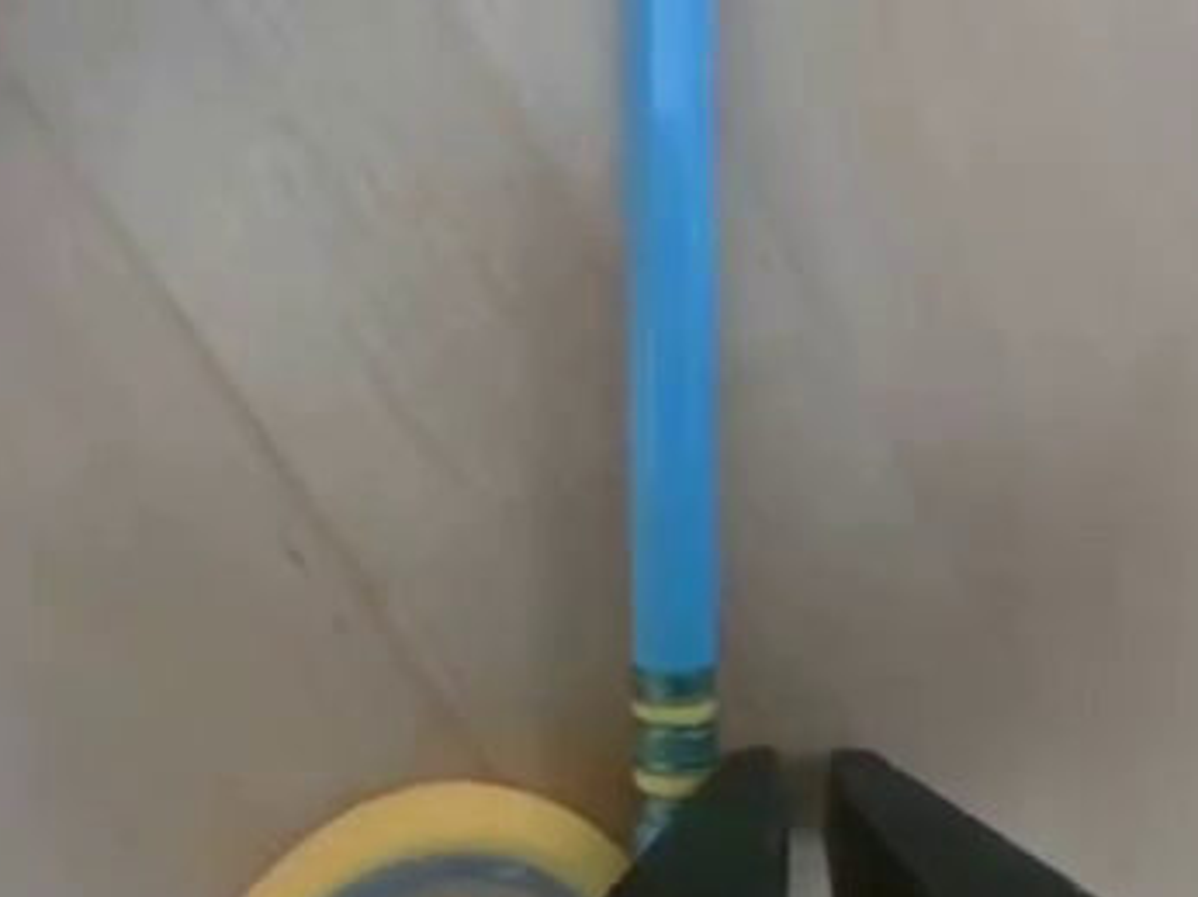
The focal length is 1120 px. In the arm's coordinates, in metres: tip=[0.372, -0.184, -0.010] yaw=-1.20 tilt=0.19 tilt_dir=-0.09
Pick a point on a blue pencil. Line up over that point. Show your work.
Blue pencil: pixel (673, 379)
Spot straight below the gripper: (796, 808)
Offset right in the picture ≈ -0.013 m
Offset up in the picture ≈ 0.041 m
Picture right, in the arm's axes = (cos(yaw), sin(yaw)) = (cos(-1.20), sin(-1.20)) = (0.362, -0.932)
Picture up, in the arm's axes = (-sin(yaw), cos(yaw)) = (0.932, 0.362)
Move = offset right * picture right + offset up * picture up = -0.013 * (0.362, -0.932) + 0.041 * (0.932, 0.362) = (0.034, 0.027) m
Goal = tip + move = (0.372, -0.184) + (0.034, 0.027) = (0.406, -0.157) m
Length of the move = sqrt(0.034^2 + 0.027^2) = 0.043 m
Lined up to begin with (within 0.02 m)? 0.043 >= 0.02, so no
